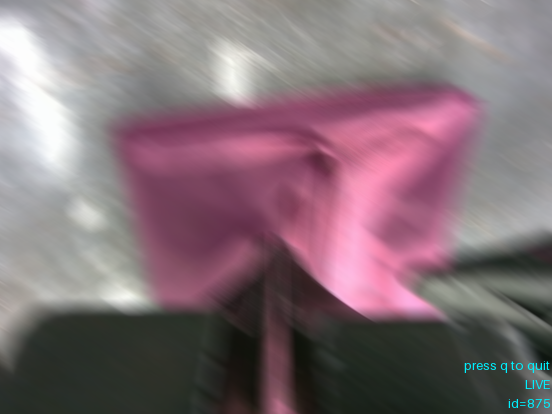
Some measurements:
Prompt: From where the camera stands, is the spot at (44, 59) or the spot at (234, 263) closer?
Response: the spot at (44, 59)

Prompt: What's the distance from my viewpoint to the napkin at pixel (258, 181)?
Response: 5.9 inches

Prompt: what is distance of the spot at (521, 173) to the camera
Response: 8.7 inches

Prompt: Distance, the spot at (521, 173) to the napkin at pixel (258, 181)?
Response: 7.2 inches

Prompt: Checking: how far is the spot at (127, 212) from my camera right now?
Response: 5.5 inches

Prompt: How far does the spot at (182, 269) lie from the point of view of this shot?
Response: 6.3 inches

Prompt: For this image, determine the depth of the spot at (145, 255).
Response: 5.9 inches

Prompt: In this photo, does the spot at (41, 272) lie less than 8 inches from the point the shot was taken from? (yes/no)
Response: yes

